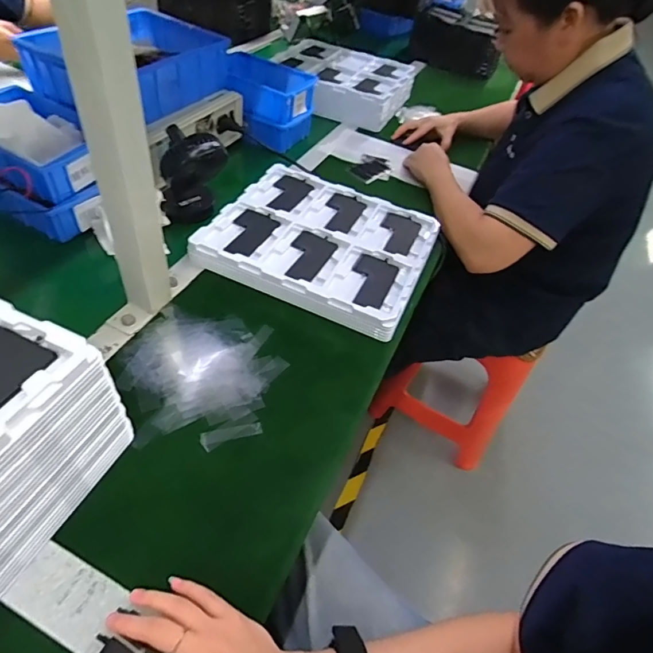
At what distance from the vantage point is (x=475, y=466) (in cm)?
128.6

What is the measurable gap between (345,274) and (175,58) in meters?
0.443

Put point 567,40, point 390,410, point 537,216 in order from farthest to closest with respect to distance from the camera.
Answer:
point 390,410 > point 537,216 > point 567,40

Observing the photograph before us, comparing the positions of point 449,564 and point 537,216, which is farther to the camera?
point 449,564

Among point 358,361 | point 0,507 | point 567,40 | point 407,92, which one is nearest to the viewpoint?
point 0,507

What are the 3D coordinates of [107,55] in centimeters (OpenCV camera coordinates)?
(-17.9, -22.1, 36.5)

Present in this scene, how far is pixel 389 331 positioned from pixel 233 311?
0.209m

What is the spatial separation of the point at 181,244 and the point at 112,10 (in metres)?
0.347

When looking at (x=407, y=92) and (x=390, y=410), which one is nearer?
(x=407, y=92)

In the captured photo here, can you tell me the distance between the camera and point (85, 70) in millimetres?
371

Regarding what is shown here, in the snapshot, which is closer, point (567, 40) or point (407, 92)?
point (567, 40)

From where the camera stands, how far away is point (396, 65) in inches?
44.48

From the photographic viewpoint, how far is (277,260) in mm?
637

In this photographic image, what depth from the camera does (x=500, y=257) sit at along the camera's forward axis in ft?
2.414

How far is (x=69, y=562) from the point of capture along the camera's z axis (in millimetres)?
382

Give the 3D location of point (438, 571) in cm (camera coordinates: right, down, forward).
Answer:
(28.4, 62.5, 114.1)

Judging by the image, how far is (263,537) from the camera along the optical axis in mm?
417

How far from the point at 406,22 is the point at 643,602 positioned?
5.368 ft

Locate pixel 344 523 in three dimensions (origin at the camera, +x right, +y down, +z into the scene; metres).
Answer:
(0.045, 0.502, 1.139)

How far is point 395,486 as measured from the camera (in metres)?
1.237

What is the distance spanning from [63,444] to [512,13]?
780 millimetres

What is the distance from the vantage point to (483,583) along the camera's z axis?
45.07 inches

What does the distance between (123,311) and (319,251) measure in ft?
0.924
